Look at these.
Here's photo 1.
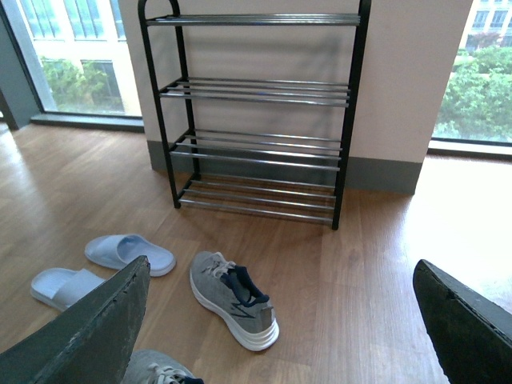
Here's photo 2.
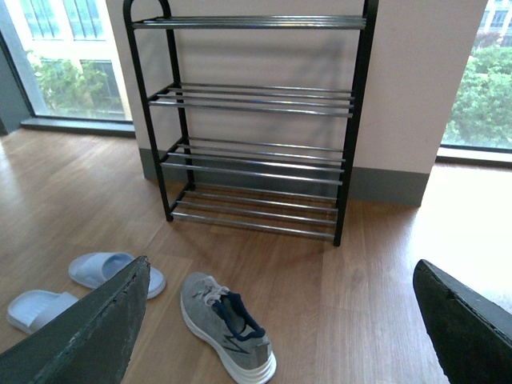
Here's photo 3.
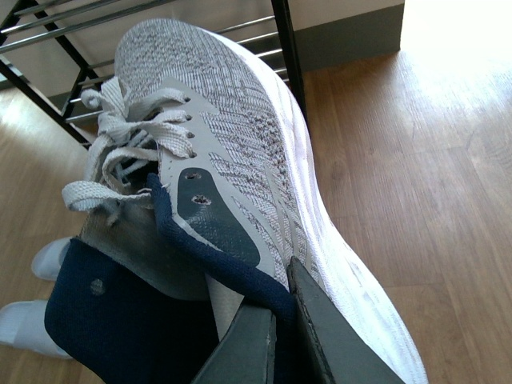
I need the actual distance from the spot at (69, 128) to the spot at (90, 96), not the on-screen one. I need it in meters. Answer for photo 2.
around 0.224 m
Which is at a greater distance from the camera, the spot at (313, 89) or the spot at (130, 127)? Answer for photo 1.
the spot at (130, 127)
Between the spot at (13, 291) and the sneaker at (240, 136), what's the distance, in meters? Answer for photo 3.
around 0.836 m
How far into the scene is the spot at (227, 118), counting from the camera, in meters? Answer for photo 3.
around 0.142 m
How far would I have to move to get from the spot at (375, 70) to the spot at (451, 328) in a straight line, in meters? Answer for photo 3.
around 0.623 m
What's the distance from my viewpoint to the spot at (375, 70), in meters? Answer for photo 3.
around 0.819 m
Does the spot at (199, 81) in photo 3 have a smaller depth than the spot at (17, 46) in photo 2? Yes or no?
yes
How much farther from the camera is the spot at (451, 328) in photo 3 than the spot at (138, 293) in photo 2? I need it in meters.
0.411 m
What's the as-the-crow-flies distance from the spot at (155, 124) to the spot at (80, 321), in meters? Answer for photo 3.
around 0.082 m
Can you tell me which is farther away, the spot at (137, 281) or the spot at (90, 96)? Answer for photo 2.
the spot at (90, 96)
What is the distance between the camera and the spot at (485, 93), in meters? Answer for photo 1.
around 1.208 m
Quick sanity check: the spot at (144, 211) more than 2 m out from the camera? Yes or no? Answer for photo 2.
no
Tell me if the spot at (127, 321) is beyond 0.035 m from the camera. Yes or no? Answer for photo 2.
yes
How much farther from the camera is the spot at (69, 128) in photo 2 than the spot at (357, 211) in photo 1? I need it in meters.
0.589 m
